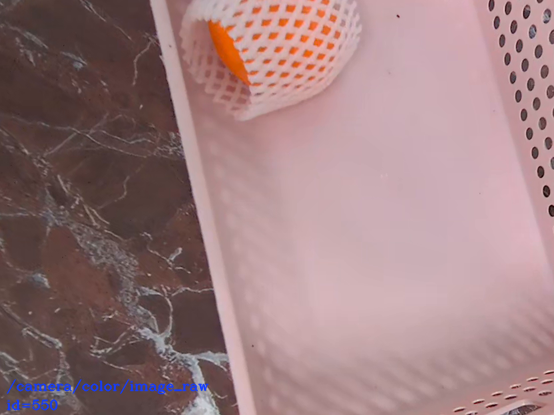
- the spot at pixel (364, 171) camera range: 31.4 cm
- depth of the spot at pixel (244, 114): 28.6 cm
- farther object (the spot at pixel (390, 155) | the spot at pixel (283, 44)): The spot at pixel (390, 155)
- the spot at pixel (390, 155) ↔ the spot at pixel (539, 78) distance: 12.0 cm
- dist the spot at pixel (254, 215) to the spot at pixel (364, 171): 8.0 cm
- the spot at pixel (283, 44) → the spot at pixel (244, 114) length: 4.5 cm
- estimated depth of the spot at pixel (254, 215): 29.8 cm
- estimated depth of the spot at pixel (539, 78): 29.9 cm
